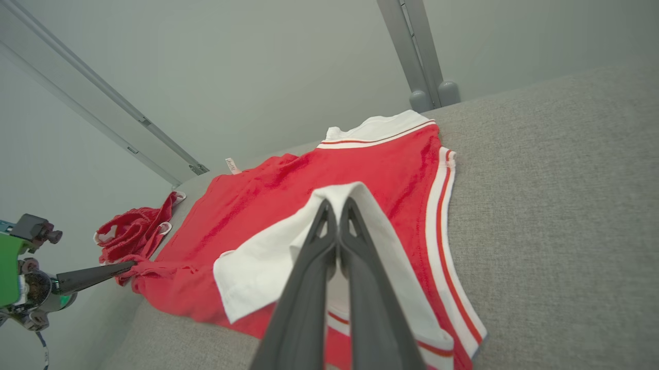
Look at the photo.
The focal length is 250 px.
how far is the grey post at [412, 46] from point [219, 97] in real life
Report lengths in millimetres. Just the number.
568
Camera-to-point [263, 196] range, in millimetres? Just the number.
345
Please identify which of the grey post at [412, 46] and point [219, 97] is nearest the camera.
grey post at [412, 46]
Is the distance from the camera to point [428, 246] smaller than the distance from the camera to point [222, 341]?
yes
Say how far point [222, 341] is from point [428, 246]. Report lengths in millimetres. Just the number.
198
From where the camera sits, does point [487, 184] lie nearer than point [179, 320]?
yes
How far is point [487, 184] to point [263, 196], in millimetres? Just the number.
260
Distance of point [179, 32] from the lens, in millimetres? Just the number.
637
